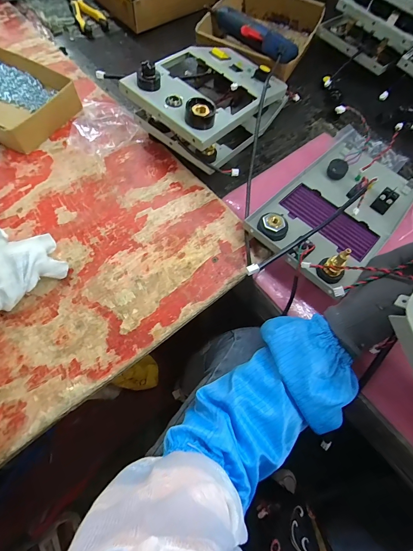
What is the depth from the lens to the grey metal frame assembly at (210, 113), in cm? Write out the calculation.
Edge pixels: (130, 73), (241, 152)
Physical span across the view ≈ 20.2 cm
Span in pixels = sqrt((241 - 130)^2 + (152 - 73)^2) = 136 px
Focal length ≈ 300 px
Distance = focal length * physical span / span in pixels = 300 * 20.2 / 136 = 44.6 cm
